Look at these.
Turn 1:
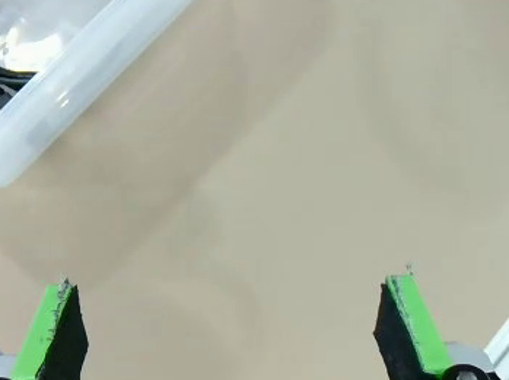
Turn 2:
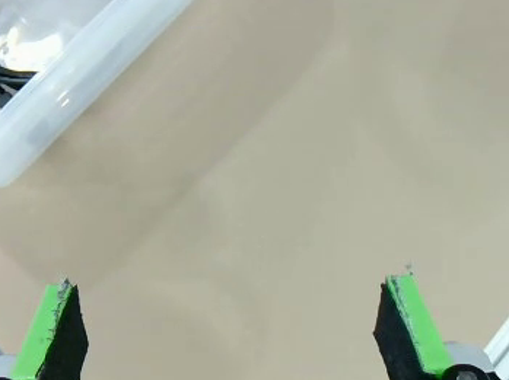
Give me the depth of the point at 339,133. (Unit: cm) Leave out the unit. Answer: 41.8
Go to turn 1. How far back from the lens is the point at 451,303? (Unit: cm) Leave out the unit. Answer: 39.9
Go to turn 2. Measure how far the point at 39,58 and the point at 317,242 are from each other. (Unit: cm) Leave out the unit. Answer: 27.1
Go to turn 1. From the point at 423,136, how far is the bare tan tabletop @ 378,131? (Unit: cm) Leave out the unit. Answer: 3.9
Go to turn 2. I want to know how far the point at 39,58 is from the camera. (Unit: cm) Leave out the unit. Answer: 40.6
